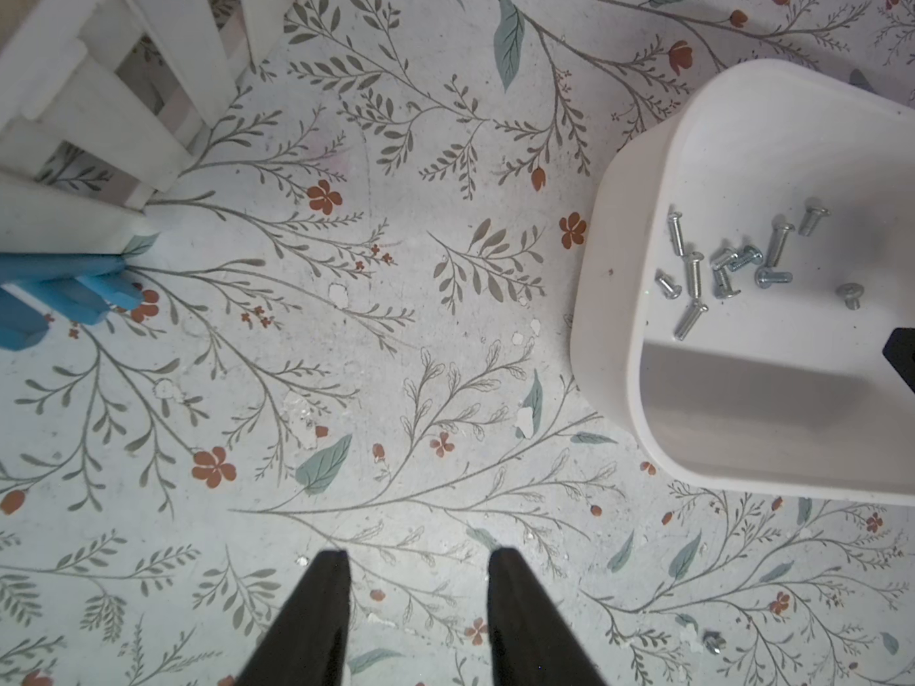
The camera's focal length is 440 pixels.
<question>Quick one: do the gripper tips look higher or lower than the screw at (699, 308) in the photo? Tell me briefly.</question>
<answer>In the photo, the gripper tips appear lower than the screw at (699, 308).</answer>
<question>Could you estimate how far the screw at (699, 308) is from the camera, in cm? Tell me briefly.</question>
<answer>It's roughly 24.4 cm from the lens.</answer>
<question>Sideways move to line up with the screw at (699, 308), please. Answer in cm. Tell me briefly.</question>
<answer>Something like 15.0 cm to the right.</answer>
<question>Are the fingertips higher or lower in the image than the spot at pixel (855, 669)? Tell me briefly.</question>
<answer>The fingertips are higher in the image.</answer>
